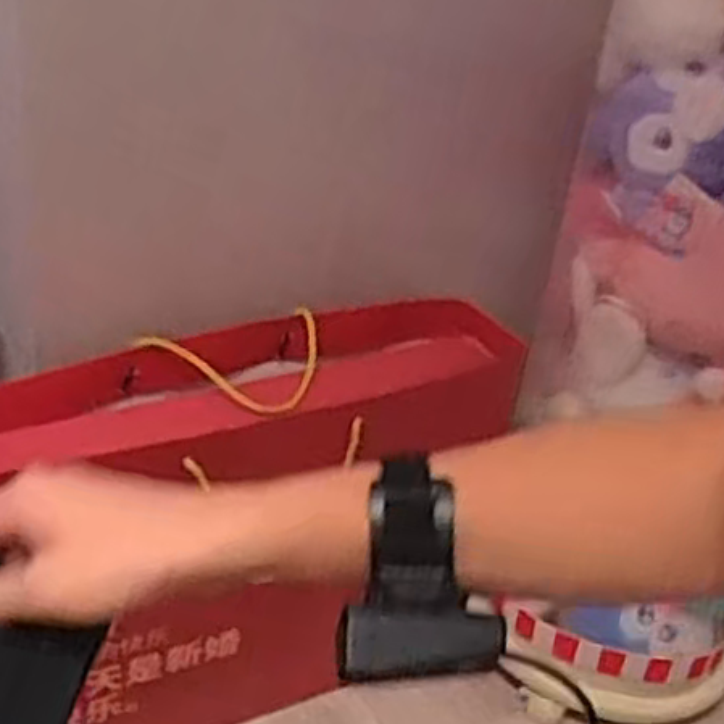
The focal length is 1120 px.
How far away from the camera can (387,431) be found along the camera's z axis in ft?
3.02

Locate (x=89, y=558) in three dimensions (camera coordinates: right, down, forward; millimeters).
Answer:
(-117, 85, 474)

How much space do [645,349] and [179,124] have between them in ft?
1.56

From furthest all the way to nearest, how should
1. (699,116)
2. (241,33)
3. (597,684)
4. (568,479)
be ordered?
1. (597,684)
2. (241,33)
3. (699,116)
4. (568,479)

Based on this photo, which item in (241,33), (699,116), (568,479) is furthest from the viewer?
(241,33)

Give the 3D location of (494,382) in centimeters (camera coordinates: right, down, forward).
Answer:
(11.1, 1.8, 95.2)

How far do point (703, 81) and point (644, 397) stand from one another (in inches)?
9.78

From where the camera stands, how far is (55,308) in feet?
3.84

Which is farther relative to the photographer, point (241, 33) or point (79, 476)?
point (241, 33)

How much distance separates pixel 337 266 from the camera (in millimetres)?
1225

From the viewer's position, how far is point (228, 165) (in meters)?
1.11

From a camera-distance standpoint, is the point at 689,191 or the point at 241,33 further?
the point at 241,33

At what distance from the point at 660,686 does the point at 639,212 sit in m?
0.49

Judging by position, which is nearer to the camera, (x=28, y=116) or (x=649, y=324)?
(x=649, y=324)

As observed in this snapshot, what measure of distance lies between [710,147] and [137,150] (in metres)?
0.54

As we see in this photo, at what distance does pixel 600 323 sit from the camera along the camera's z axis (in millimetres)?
930

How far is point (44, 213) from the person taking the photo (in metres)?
1.10

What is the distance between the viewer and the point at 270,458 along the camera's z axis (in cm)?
82.4

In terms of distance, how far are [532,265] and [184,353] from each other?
1.706 feet

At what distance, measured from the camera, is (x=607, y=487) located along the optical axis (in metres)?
0.47

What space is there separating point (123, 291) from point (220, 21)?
0.34m

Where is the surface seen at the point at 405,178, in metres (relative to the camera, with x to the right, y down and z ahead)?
(0.043, -0.183, 1.142)

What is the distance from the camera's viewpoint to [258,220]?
1157 millimetres
